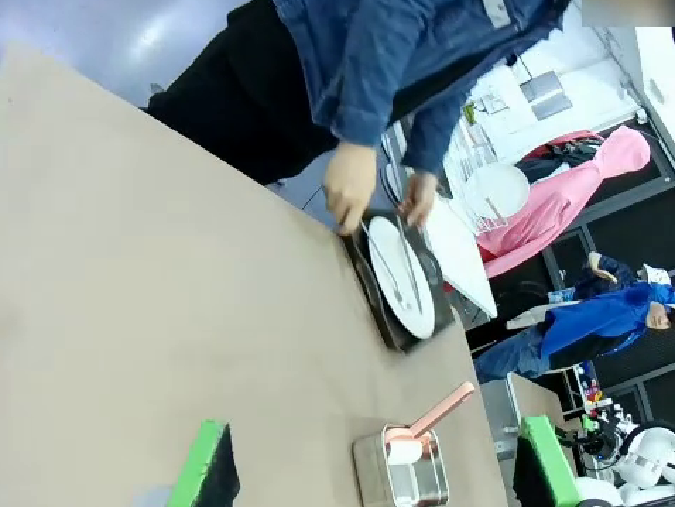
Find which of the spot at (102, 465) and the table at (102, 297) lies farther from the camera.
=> The table at (102, 297).
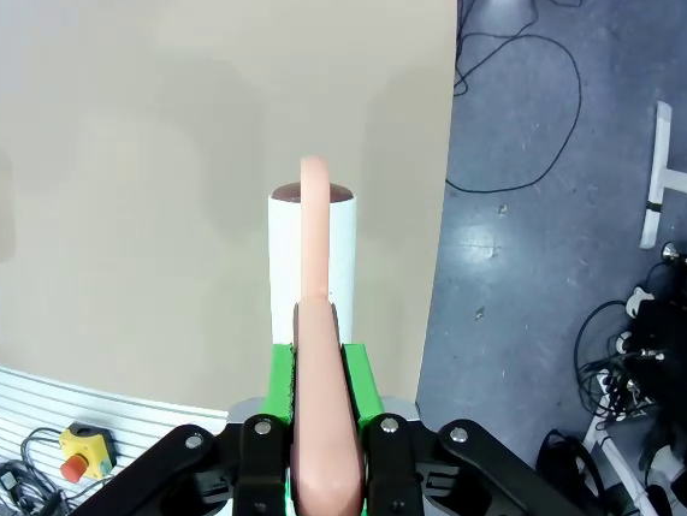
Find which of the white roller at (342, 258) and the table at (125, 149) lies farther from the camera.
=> The table.
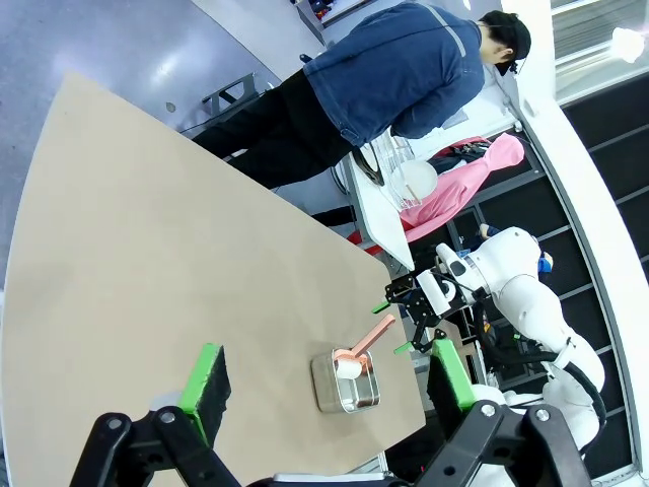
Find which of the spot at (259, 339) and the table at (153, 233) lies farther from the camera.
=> The spot at (259, 339).
